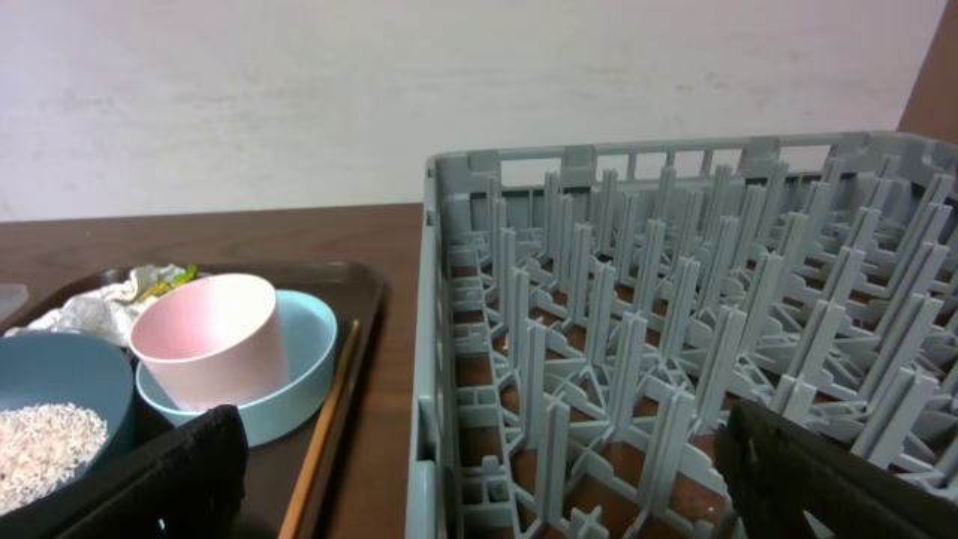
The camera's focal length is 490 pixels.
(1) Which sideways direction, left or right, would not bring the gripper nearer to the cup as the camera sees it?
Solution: Right
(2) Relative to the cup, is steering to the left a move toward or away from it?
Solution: Toward
